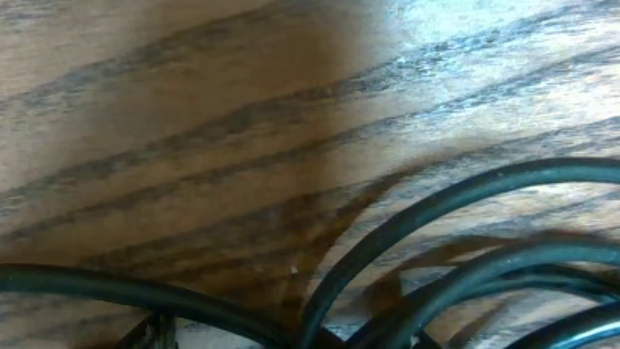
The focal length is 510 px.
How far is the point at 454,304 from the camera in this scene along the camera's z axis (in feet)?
0.312

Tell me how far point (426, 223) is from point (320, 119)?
0.026 meters

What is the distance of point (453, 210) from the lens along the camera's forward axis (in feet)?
0.295

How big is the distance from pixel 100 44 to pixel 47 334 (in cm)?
5.6

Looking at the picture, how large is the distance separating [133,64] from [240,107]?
0.062 feet

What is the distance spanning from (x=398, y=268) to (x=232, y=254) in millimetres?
30

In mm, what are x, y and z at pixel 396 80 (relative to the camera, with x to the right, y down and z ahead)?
(14, -16, 85)

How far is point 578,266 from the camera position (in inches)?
3.69

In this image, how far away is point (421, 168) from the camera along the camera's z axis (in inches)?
3.50

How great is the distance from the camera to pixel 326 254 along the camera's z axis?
0.093 metres

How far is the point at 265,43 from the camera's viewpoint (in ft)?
0.271

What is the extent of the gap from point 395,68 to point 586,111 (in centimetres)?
3.3

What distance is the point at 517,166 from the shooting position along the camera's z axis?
88 mm

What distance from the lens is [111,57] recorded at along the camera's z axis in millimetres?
83

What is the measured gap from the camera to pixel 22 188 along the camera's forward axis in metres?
0.088

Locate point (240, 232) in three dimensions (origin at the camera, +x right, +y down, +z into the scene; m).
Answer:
(-0.013, 0.010, 0.091)

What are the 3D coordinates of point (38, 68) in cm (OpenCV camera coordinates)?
(-4.6, -1.8, 8.3)

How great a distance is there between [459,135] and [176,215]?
5.1cm
